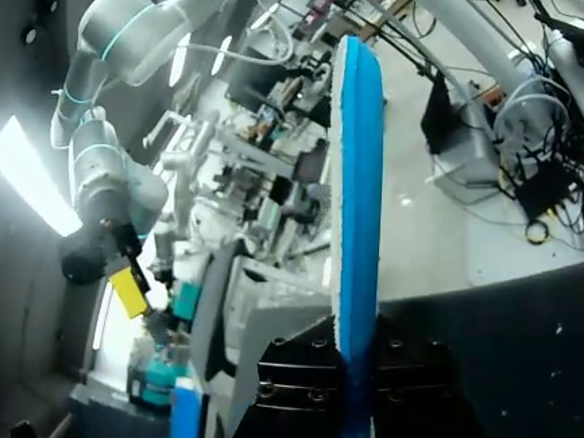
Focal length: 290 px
I'd like the distance from the camera to the insole at (x=358, y=221). Report lengths in cm. Round it. Answer: 8
I'd like the distance from the camera to point (x=202, y=241). Report lengths in cm. Round it. Answer: 471
I'd like the distance from the camera to point (x=310, y=89). Report lengths in cm. Round it. Answer: 215
I'd like the distance from the camera to point (x=328, y=210). Report lengths in cm. Round it. Answer: 211
